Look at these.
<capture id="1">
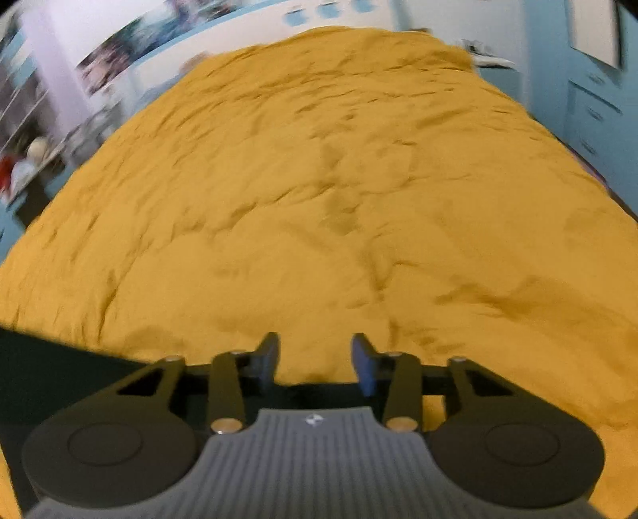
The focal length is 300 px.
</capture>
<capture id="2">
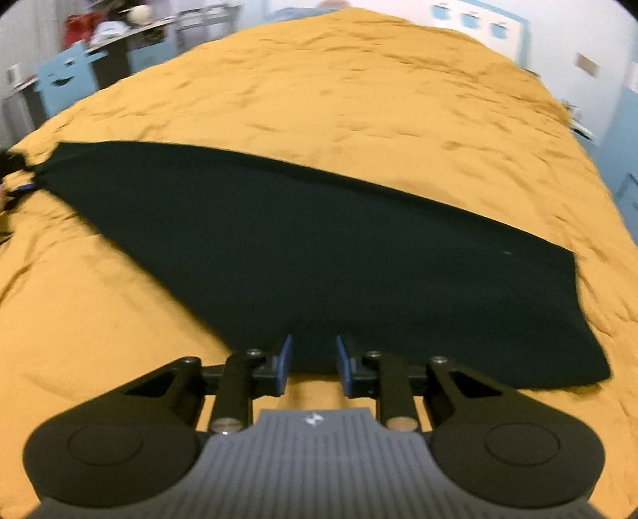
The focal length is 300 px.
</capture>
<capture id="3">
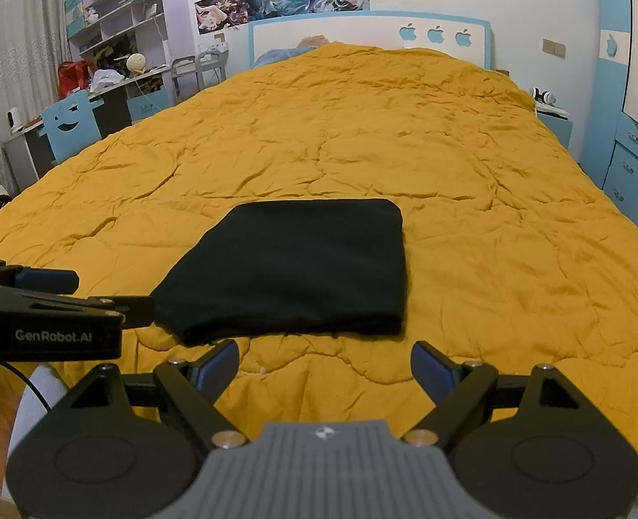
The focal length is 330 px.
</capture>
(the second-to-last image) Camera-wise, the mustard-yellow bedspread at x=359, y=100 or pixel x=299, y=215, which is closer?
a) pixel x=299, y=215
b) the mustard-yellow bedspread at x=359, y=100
a
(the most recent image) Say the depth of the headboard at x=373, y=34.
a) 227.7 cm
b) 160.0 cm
b
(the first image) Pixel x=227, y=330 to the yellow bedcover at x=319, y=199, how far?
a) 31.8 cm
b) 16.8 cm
b
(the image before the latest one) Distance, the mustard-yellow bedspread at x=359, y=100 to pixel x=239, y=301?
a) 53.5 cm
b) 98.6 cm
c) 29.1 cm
a
